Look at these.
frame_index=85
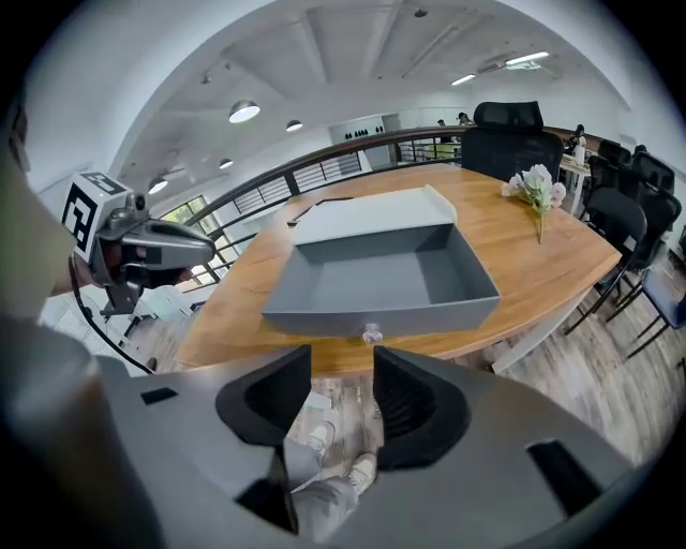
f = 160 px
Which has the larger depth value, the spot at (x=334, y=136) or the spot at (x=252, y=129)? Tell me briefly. The spot at (x=334, y=136).
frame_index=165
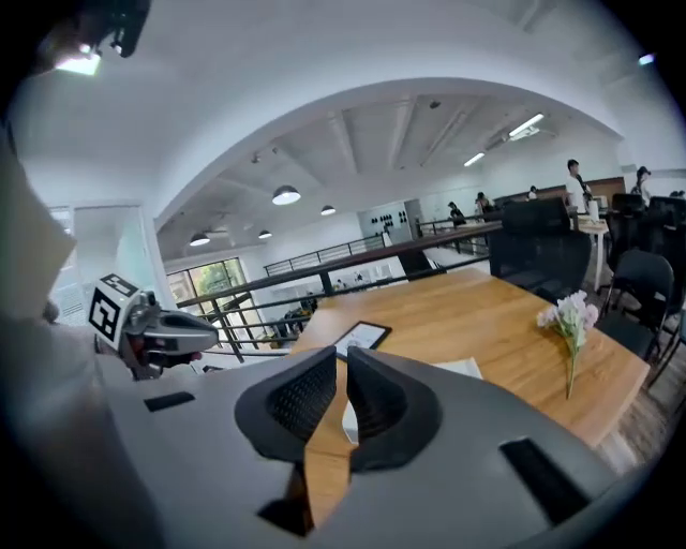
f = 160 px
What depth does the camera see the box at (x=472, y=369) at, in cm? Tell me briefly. Roughly 22.8 cm from the viewpoint.
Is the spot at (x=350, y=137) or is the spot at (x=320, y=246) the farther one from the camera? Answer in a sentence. The spot at (x=320, y=246) is deeper.
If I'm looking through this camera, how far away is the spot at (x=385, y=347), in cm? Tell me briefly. Approximately 48.0 cm.
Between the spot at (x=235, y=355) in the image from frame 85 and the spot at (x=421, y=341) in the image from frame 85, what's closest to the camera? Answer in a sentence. The spot at (x=421, y=341) in the image from frame 85 is closer to the camera.
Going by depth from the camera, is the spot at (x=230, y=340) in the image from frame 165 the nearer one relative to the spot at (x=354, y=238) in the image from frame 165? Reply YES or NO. YES
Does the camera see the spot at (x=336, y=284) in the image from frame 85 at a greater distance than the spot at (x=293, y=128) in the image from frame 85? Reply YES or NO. NO
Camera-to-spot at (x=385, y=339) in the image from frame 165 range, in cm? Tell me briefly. Maybe 51.9 cm.
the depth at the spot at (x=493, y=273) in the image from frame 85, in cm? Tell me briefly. Estimated at 18.2 cm.
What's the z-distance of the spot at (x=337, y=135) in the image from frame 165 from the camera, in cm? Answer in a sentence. It's about 316.8 cm away.
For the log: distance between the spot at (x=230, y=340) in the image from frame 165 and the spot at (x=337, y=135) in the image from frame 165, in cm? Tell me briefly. Estimated: 443.5 cm.
